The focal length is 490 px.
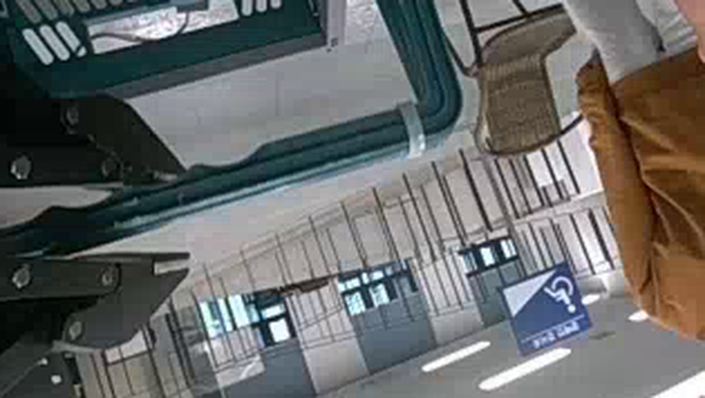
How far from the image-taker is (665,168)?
1.006 m

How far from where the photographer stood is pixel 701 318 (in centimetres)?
99.4

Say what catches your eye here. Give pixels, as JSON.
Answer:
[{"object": "handle", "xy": [332, 155]}, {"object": "crate", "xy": [155, 23]}]

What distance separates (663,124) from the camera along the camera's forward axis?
0.999m

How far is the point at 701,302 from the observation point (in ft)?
3.248

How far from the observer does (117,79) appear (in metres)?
0.305

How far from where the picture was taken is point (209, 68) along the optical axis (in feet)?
1.019

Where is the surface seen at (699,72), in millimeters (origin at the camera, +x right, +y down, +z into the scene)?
(722, -265, 974)

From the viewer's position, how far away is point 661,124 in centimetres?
100.1

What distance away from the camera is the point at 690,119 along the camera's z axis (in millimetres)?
968

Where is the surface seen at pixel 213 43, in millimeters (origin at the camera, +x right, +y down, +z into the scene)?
(-84, -95, 308)
